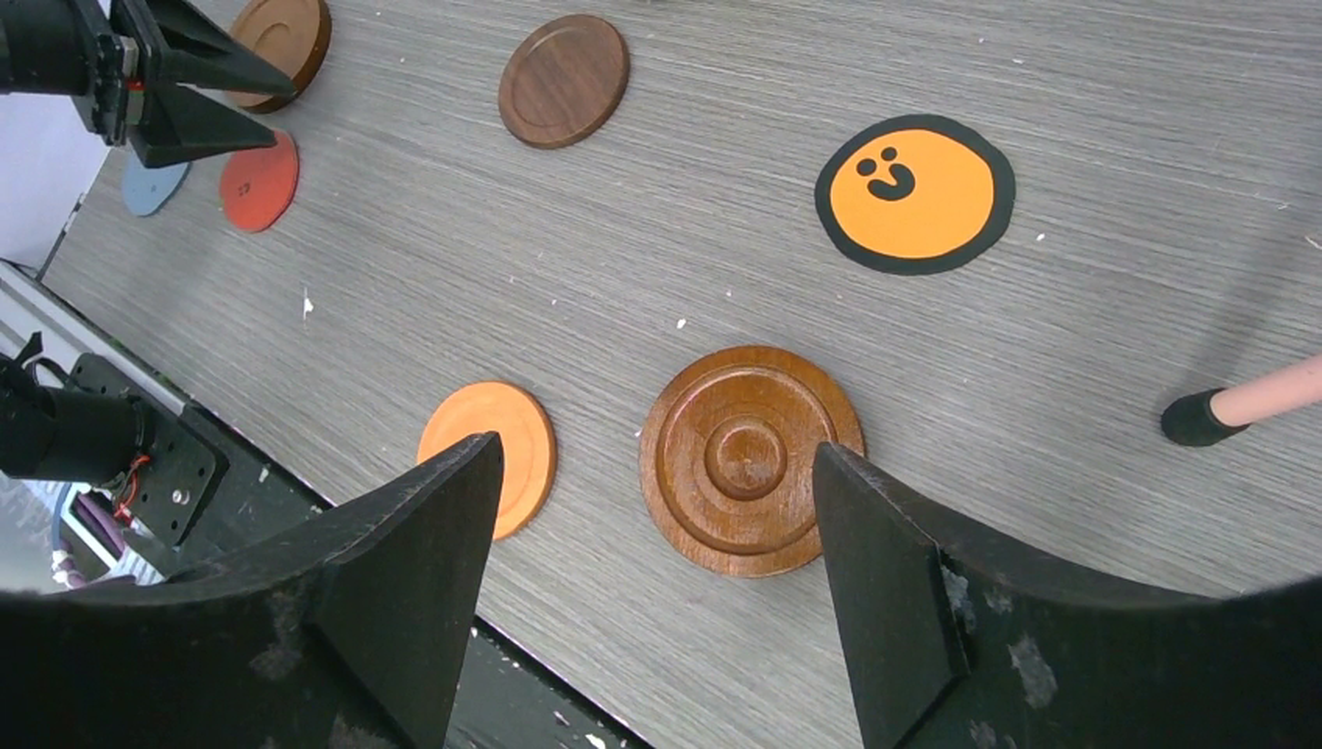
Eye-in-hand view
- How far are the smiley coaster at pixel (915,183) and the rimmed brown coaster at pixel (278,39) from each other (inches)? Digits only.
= 19.8
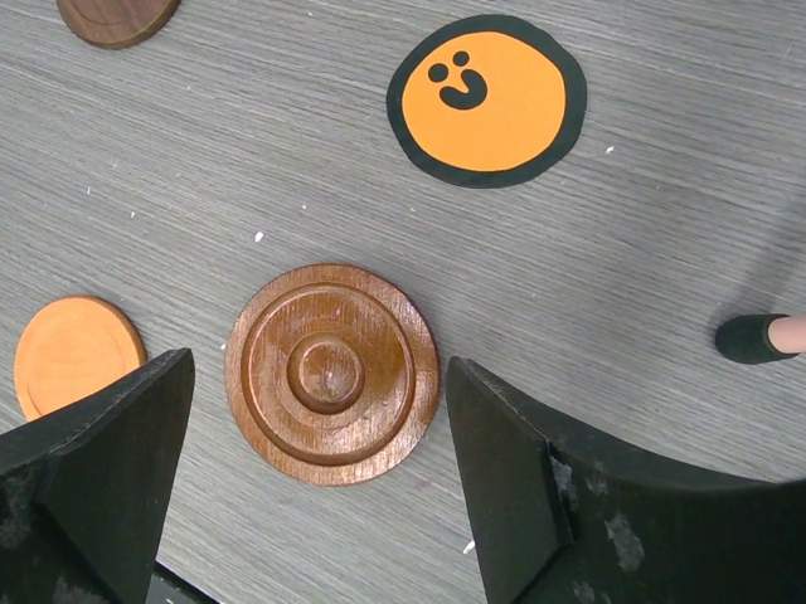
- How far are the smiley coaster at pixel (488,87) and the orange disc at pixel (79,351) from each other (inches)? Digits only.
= 10.3
